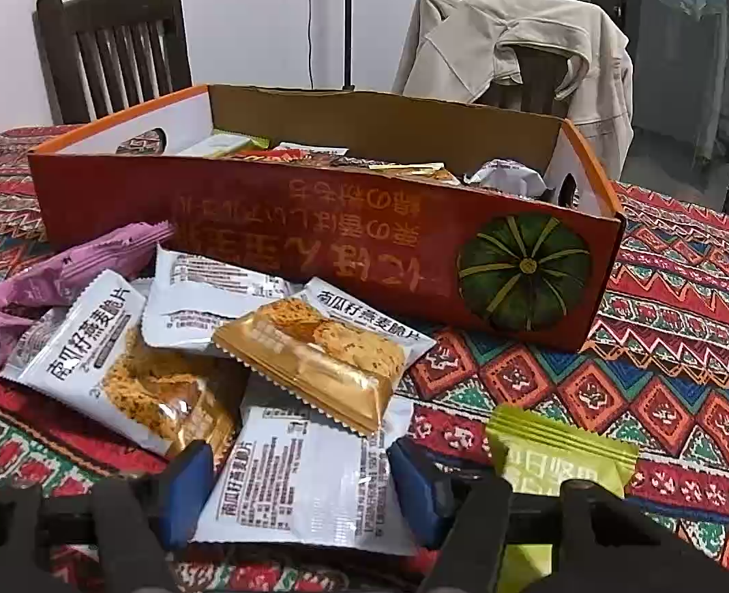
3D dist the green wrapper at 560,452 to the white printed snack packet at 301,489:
8.1 centimeters
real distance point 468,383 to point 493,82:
100.7 centimeters
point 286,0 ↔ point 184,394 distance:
154.6 centimeters
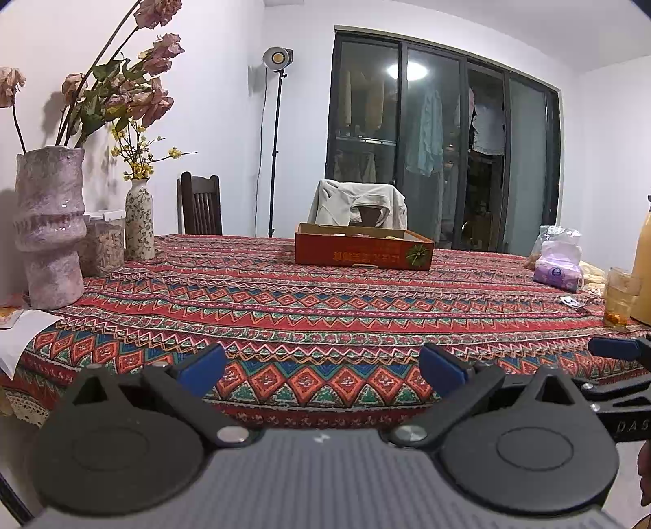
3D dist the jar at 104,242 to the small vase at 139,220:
12.3 centimeters
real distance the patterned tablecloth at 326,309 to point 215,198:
115.1 centimeters
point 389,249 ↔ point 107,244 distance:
60.7 centimeters
